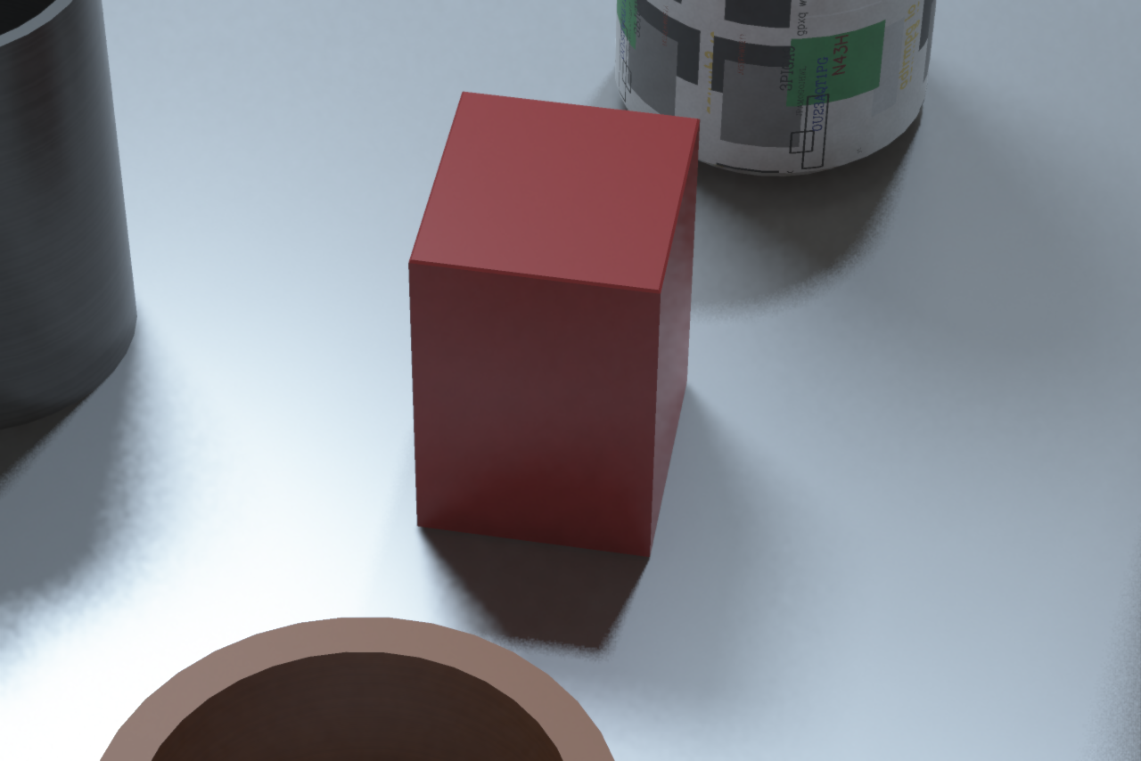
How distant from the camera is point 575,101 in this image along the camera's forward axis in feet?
2.498

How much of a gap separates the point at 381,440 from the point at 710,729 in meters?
0.104

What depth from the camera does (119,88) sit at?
76.3cm

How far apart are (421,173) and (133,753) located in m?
0.223

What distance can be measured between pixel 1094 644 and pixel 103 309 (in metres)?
0.218

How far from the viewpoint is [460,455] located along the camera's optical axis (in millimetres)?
643

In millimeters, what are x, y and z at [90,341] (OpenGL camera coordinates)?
(-102, 8, -679)

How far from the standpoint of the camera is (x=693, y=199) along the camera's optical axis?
648 millimetres

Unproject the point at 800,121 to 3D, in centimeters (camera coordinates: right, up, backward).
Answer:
(5.2, 5.9, -72.3)

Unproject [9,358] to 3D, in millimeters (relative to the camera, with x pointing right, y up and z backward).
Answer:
(-117, 5, -666)

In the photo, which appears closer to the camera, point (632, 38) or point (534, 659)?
point (534, 659)

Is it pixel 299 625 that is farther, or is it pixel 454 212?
pixel 454 212

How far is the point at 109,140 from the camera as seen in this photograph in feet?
2.168

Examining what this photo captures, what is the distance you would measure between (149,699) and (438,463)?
10.3 cm

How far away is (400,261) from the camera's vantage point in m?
0.719

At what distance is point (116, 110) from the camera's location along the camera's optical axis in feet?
2.484

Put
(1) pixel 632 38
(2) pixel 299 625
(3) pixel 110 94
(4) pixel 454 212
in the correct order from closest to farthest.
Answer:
(2) pixel 299 625 < (4) pixel 454 212 < (3) pixel 110 94 < (1) pixel 632 38

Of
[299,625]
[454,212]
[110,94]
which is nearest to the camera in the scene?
[299,625]

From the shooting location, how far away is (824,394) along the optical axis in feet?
2.263

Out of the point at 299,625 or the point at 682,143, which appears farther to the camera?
the point at 682,143

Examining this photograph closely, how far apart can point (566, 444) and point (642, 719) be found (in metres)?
0.057

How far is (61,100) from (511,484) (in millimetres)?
118

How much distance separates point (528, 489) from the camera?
25.44 inches
